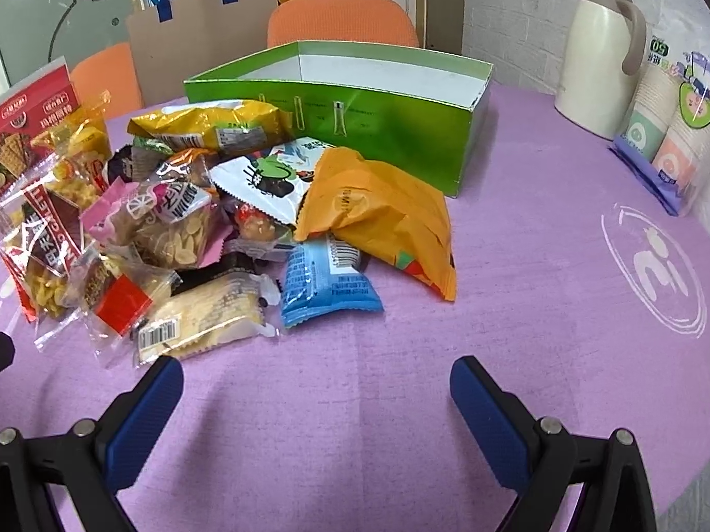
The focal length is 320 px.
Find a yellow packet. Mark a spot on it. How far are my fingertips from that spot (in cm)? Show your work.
Where the fingertips would meet: pixel (317, 355), depth ≈ 12.9 cm
Yellow packet: pixel (373, 205), depth ≈ 14.0 cm
Ahead = object depth − fingertip depth = 14.0 − 12.9 = 1.1 cm
Right of the fingertips ≈ 2.5 cm
Down from the fingertips ≈ -6.5 cm
Total distance = √(ahead² + right² + down²) = √(1.1² + 2.5² + (-6.5)²) = 7.1 cm
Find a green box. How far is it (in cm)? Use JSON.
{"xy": [407, 107], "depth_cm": 17.5}
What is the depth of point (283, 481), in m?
0.101
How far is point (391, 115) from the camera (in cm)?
18.5
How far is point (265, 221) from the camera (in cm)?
15.8
